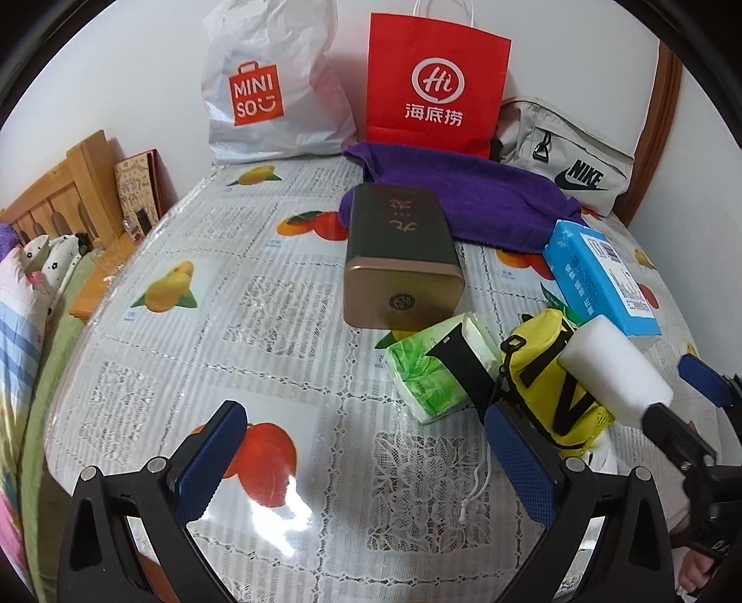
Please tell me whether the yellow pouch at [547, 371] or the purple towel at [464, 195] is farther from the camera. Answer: the purple towel
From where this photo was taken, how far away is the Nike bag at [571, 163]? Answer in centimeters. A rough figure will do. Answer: approx. 37cm
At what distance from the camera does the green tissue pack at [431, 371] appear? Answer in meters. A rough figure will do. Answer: approx. 0.17m
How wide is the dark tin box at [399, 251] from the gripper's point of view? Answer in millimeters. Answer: approx. 76mm
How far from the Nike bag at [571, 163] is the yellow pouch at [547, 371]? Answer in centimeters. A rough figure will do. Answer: approx. 46cm
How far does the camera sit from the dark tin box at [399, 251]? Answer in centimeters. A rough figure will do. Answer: approx. 18cm
